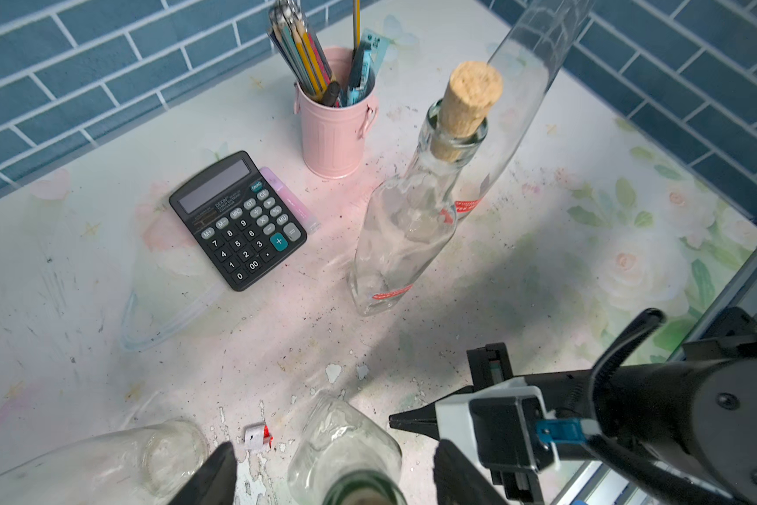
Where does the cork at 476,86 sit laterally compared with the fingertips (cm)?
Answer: right 5.8 cm
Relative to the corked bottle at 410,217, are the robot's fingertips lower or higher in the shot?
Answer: lower
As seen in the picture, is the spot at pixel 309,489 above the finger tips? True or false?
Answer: false
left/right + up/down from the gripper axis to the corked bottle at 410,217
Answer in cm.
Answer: right 4.9 cm, up 3.5 cm
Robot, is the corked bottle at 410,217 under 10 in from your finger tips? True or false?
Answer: true
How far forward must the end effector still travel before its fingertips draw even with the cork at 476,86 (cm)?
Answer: about 7.8 cm
